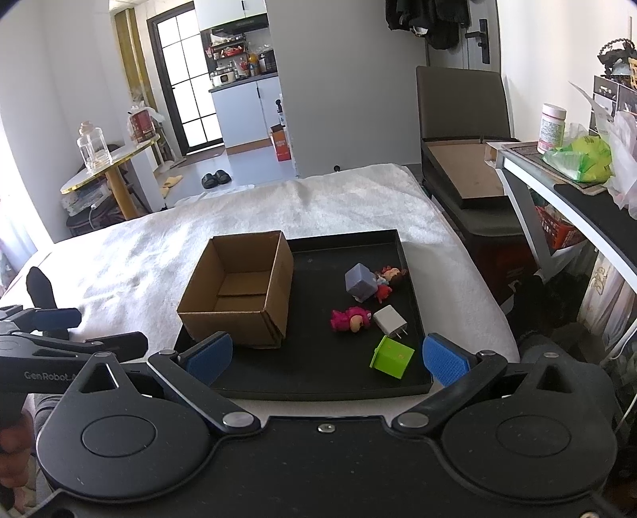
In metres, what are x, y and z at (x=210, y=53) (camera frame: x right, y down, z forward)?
(-1.272, -2.279, 2.481)

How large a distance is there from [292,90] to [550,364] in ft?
6.03

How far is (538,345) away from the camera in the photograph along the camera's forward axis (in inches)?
15.49

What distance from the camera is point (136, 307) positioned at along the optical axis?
1.908 feet

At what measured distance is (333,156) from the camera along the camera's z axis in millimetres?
1845

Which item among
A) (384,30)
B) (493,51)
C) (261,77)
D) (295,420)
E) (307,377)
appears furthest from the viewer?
(261,77)

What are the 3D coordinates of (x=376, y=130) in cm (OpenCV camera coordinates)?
(31.5, -83.5, 174.6)

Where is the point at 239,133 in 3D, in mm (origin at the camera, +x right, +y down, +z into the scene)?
(-906, -1323, 2788)

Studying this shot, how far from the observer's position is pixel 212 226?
83.0 cm

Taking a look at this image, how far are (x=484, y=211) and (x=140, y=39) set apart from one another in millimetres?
3861

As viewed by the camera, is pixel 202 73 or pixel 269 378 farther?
pixel 202 73

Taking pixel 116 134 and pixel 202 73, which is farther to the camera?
pixel 202 73

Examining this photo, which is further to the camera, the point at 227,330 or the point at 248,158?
the point at 248,158

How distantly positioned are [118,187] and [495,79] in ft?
5.56

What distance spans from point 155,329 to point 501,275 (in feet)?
2.95

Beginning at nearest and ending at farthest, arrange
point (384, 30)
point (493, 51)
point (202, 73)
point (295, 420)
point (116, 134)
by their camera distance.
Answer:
1. point (295, 420)
2. point (493, 51)
3. point (384, 30)
4. point (116, 134)
5. point (202, 73)

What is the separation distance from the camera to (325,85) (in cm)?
154.7

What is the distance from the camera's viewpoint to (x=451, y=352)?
0.323 ft

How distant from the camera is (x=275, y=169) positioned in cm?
232.9

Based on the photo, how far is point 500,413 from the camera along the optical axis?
0.171 feet

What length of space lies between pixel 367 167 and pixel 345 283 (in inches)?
20.72

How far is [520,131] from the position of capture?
87.1cm

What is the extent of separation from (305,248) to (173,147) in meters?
3.37
